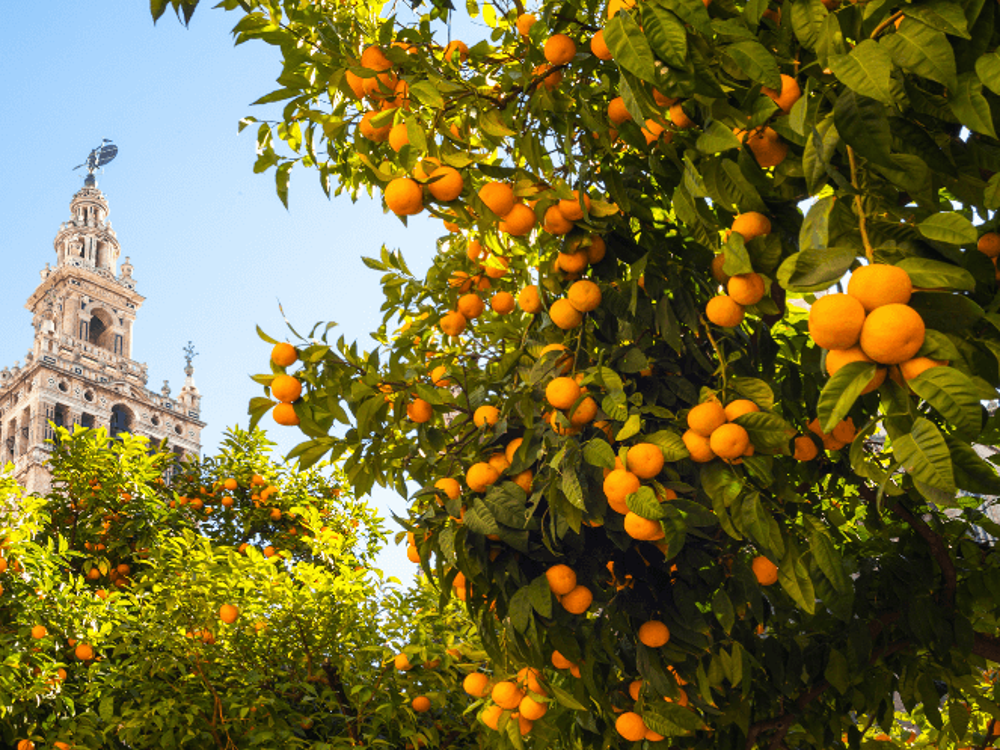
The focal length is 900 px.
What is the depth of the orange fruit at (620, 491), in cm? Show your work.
Edge pixels: (630, 471), (612, 509)
Physical size ≈ 8.8 cm
Apparent size = sqrt((630 - 612)^2 + (509 - 471)^2) = 42 px
Depth = focal length * physical size / apparent size = 900 * 8.8 / 42 = 188.6 cm
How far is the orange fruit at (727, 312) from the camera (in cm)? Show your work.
Edge pixels: (705, 311), (744, 311)
Physical size ≈ 7.9 cm
Apparent size = 744 - 705 = 39 px
Depth = focal length * physical size / apparent size = 900 * 7.9 / 39 = 182.3 cm
